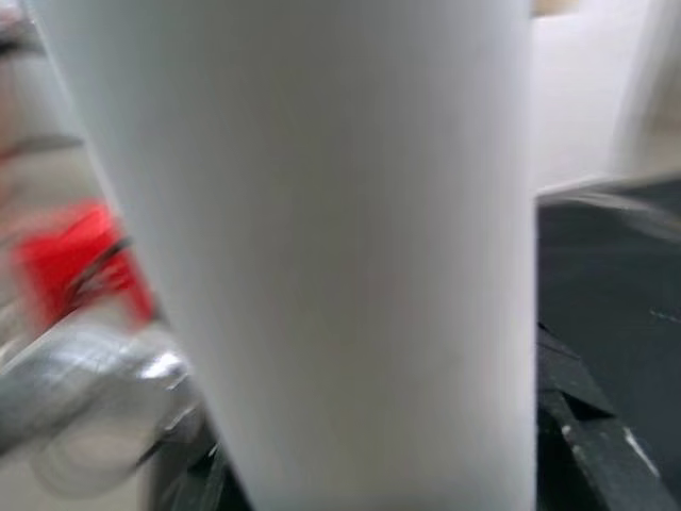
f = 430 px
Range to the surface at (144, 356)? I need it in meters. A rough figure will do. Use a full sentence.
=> Along the camera's viewing axis, the surface at (144, 356) is 0.31 m out.
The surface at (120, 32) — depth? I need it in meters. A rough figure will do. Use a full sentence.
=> In this image, the depth of the surface at (120, 32) is roughly 0.04 m.
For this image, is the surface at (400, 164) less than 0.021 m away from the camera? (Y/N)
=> N
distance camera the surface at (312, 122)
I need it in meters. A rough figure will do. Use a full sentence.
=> The camera is separated from the surface at (312, 122) by 0.04 m.
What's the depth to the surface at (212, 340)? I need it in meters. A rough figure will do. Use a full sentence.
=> The surface at (212, 340) sits 0.06 m from the camera.
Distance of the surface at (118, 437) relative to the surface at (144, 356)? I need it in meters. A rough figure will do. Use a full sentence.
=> Measured in 3D, the distance from the surface at (144, 356) to the surface at (118, 437) is 0.06 m.
